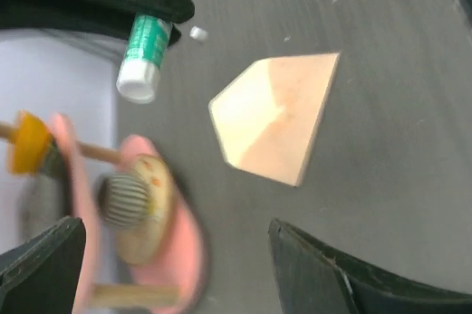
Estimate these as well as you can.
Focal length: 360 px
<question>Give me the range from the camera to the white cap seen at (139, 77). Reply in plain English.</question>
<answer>Measured from the camera, the white cap seen at (139, 77) is 6.4 inches away.</answer>
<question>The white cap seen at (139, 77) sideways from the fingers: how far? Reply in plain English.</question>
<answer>Relative to the jaws, the side-to-side position of the white cap seen at (139, 77) is 0.7 inches to the left.</answer>
